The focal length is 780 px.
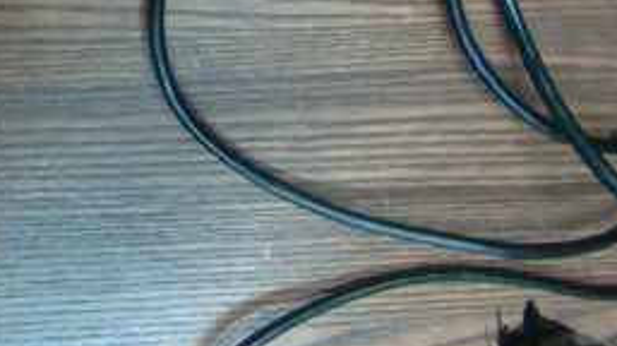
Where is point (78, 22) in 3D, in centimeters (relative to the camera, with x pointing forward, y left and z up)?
(21.9, 6.7, 4.4)

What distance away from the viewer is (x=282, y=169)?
25.4 cm

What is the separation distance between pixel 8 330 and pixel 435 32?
166mm

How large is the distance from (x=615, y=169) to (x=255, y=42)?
5.20 inches

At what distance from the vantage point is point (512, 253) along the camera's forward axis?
287 millimetres

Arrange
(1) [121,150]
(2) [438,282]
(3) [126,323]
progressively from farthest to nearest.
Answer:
1. (2) [438,282]
2. (3) [126,323]
3. (1) [121,150]

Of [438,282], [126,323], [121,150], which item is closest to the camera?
[121,150]

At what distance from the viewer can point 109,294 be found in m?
0.253

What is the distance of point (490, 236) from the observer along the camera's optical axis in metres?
0.285

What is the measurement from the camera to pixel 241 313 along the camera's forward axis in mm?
269

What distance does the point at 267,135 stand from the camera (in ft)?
0.816

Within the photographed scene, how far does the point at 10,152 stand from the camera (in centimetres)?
22.7

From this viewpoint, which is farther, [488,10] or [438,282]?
[438,282]

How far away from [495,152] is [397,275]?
52 millimetres

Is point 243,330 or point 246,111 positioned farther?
point 243,330

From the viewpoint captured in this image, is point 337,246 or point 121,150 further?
point 337,246

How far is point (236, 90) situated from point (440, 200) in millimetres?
80

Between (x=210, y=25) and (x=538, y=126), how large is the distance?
11.3 cm

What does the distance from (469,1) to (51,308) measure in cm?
16.4

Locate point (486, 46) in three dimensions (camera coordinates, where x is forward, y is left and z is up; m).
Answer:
(0.259, -0.054, 0.040)

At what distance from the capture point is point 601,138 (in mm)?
282

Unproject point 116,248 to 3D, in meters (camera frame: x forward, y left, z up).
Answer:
(0.248, 0.062, -0.025)

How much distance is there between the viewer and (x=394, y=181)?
10.51 inches
